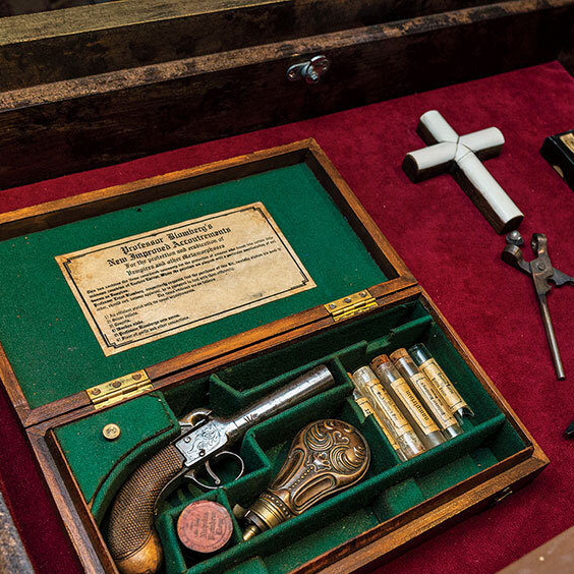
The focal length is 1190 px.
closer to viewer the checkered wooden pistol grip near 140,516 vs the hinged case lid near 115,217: checkered wooden pistol grip
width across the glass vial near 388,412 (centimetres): 1.3
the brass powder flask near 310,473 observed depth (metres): 0.687
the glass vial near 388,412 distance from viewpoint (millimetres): 734
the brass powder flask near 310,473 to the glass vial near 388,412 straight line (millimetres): 72
